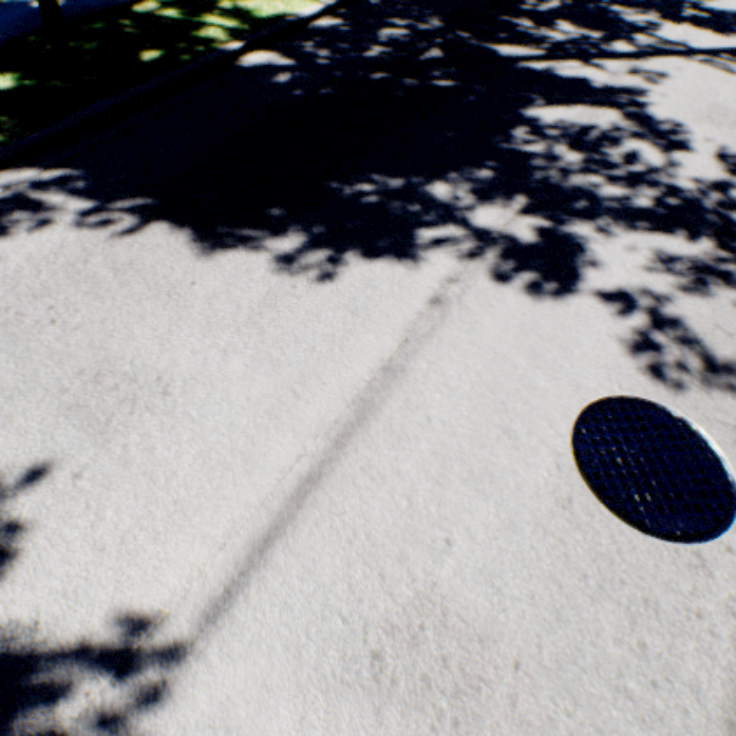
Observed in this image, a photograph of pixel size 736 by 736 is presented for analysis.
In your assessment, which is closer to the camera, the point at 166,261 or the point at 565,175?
the point at 166,261

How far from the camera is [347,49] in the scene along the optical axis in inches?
304

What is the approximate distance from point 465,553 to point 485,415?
3.49 feet

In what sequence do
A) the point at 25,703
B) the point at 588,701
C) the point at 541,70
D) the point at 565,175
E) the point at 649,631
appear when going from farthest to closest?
the point at 541,70 → the point at 565,175 → the point at 649,631 → the point at 588,701 → the point at 25,703

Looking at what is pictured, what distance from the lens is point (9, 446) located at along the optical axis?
3.61 m

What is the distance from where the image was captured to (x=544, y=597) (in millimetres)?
3624

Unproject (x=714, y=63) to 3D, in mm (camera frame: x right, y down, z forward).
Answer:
(5263, -4686, 8784)

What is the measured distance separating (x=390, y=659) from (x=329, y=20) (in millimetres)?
8624

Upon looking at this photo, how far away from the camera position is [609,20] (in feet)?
31.0

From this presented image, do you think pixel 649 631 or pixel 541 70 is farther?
pixel 541 70

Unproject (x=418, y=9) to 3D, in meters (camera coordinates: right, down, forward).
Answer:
(0.82, -5.88, 8.87)

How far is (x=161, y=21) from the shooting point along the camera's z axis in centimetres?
734

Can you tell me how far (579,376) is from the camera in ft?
15.4

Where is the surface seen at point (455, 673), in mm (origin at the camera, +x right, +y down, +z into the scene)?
(467, 1684, 3295)

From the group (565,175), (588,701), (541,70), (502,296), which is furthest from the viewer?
(541,70)

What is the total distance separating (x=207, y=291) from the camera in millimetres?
4669

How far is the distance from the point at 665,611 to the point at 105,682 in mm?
3260

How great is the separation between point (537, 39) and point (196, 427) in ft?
27.0

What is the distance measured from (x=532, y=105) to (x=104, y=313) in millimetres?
6013

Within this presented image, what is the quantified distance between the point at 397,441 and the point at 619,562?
1573mm

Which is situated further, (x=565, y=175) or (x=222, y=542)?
(x=565, y=175)

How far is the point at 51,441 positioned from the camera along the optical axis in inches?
145

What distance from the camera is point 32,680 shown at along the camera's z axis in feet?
9.57
